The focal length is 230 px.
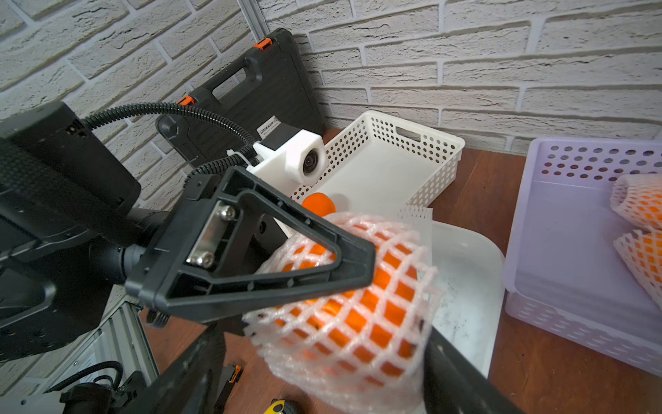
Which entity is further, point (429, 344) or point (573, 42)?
point (573, 42)

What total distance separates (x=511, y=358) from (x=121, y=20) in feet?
2.74

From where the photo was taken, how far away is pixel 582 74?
32.4 centimetres

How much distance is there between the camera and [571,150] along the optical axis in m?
0.34

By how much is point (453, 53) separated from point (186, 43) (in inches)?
22.81

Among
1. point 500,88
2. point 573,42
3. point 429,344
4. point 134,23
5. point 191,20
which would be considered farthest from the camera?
point 191,20

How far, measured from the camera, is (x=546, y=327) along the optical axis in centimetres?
27.7

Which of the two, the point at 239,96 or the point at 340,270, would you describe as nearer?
the point at 340,270

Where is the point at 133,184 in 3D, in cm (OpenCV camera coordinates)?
(-11.1, -1.0, 13.9)

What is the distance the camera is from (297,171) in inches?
5.73

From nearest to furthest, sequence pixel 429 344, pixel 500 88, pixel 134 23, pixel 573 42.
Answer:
1. pixel 429 344
2. pixel 573 42
3. pixel 500 88
4. pixel 134 23

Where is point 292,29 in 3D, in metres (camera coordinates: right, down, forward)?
(-0.072, -0.433, 0.621)

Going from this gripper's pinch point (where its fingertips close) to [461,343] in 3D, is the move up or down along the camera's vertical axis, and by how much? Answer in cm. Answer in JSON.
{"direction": "down", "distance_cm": 12.0}

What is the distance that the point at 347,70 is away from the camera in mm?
594

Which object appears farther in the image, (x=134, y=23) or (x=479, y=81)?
(x=134, y=23)

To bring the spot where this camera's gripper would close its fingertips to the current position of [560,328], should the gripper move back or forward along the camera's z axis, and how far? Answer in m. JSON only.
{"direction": "forward", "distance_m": 0.166}

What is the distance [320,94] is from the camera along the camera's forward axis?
2.346ft

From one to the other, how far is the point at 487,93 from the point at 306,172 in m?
0.44

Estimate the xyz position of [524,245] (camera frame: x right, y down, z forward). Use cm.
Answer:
(30.6, 5.9, 34.5)

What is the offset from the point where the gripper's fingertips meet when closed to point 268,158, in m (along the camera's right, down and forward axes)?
(-0.034, -0.078, 0.058)

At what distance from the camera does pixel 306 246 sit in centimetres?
10.7

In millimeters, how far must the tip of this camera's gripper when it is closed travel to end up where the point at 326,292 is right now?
22

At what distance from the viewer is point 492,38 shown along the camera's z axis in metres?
0.36

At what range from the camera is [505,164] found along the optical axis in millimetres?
439

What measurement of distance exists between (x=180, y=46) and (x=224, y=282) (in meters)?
0.65

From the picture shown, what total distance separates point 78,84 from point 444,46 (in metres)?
0.69

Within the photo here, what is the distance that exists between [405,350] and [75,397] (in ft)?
1.74
